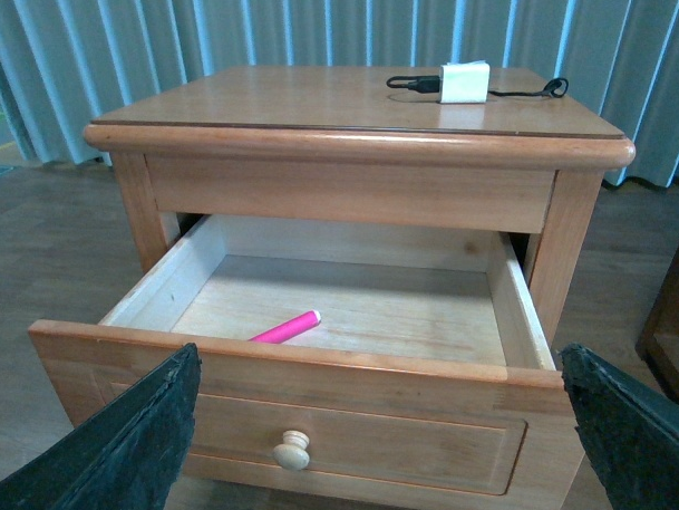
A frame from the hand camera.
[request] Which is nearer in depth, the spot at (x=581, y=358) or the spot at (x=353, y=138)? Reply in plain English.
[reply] The spot at (x=581, y=358) sits closer.
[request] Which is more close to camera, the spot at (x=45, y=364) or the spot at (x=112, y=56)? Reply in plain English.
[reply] Pretty sure it's the spot at (x=45, y=364).
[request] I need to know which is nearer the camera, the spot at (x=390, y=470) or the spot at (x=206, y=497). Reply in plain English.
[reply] Should be the spot at (x=390, y=470).
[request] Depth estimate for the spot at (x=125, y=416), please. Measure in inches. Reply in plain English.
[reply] Roughly 2.9 inches from the viewpoint.
